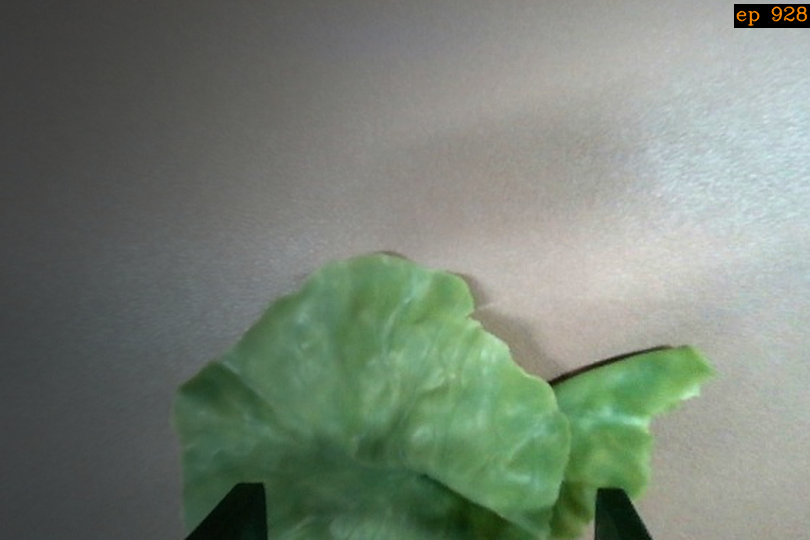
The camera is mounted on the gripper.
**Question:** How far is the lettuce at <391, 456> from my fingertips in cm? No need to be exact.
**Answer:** 2 centimetres

